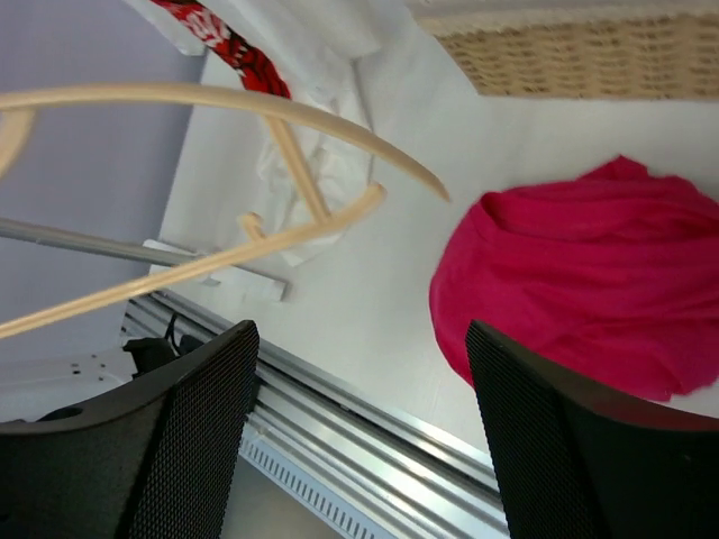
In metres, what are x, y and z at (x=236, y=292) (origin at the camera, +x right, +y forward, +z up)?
(-0.200, 0.691, -0.029)

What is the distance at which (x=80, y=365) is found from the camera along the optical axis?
0.51m

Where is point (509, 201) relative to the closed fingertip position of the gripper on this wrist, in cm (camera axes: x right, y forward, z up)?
(13.2, 24.3, 8.4)

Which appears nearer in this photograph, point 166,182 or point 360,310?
point 360,310

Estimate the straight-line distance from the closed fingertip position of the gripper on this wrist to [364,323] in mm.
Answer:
400

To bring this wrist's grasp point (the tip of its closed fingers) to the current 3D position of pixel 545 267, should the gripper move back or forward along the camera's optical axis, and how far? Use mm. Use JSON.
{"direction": "forward", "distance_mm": 231}

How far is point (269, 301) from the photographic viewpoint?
0.65 m

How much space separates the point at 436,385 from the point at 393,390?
0.181ft

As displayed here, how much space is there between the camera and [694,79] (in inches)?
13.81

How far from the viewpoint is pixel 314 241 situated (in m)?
0.60

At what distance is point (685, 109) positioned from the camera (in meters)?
0.38

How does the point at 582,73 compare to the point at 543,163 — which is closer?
the point at 582,73

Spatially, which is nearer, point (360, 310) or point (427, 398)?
point (427, 398)

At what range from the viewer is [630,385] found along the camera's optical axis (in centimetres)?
34.5

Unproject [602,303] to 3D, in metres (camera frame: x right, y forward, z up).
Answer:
(0.192, 0.352, -0.024)

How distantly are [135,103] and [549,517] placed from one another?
90.0 centimetres

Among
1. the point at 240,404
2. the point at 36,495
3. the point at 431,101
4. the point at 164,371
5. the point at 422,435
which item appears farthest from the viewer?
the point at 431,101

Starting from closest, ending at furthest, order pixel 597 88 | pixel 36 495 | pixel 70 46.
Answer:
1. pixel 36 495
2. pixel 597 88
3. pixel 70 46

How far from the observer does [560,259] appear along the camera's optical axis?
0.37 m

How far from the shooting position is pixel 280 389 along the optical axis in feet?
2.01

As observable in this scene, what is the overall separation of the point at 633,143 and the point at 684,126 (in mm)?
40

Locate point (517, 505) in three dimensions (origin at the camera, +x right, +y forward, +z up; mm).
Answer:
(37, 104, -55)

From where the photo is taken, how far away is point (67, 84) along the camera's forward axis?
0.69 meters

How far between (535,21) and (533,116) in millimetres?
146

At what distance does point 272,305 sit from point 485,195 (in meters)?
0.36

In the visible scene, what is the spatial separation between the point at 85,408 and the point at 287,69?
431mm

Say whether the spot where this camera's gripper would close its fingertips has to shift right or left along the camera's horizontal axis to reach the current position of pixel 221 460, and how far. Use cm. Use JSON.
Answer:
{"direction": "left", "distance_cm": 3.6}
